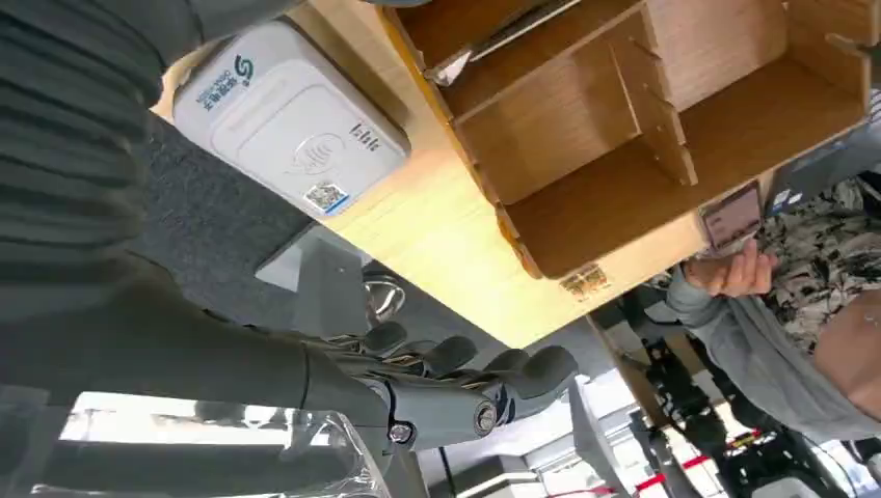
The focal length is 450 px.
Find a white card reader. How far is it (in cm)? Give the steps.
Location: (294, 126)
Edges: (212, 54), (358, 195)
Size in the image = sqrt((358 - 212)^2 + (195 - 54)^2) = 203 px
Actual size: about 12.1 cm
Distance from the camera = focal length * actual size / size in the image = 450 * 12.1 / 203 = 26.8 cm
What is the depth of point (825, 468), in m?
1.367
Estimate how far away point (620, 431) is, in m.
4.701
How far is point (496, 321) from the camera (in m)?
0.611
